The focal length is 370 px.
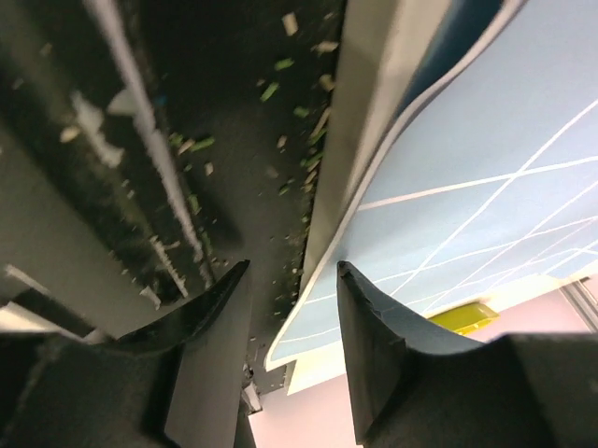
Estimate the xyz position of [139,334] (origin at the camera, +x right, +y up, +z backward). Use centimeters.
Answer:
(-3.4, -2.3, -7.6)

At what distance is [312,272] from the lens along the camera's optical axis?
15.5 centimetres

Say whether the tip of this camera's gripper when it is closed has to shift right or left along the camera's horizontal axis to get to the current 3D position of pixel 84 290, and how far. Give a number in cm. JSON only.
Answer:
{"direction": "left", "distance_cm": 5.7}

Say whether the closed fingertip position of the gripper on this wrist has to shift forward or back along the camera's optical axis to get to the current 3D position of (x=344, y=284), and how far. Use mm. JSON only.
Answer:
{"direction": "back", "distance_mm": 30}

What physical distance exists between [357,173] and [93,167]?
0.065m

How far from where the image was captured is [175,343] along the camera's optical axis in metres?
0.069

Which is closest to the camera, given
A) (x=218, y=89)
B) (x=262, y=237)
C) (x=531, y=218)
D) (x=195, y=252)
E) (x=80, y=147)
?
(x=80, y=147)

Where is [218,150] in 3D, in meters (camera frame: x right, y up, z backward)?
(-0.022, 0.020, -0.097)

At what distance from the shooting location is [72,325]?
4.50 inches

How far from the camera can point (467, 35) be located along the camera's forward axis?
0.229ft

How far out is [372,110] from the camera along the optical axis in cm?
8.3

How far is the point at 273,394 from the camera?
683mm

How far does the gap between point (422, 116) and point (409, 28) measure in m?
0.025

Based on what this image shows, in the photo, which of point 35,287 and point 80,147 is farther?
point 35,287

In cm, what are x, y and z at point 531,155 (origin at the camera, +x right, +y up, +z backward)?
(8.2, 2.5, -12.8)

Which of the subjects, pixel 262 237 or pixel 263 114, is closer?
pixel 263 114

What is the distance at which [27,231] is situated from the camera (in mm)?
72

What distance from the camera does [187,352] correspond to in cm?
6.3

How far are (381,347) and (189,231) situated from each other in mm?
53

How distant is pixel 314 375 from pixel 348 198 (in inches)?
17.98

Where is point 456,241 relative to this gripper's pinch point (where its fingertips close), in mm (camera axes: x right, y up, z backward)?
(81, 9, -34)

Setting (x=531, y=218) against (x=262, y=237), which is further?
(x=531, y=218)

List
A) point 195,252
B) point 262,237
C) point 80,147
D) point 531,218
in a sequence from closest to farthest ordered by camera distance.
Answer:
point 80,147
point 195,252
point 262,237
point 531,218

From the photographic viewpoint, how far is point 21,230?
0.072m

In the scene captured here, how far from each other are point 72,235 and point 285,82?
2.32 inches

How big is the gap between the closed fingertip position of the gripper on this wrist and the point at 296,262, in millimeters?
31

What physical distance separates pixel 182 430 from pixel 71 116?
0.057 m
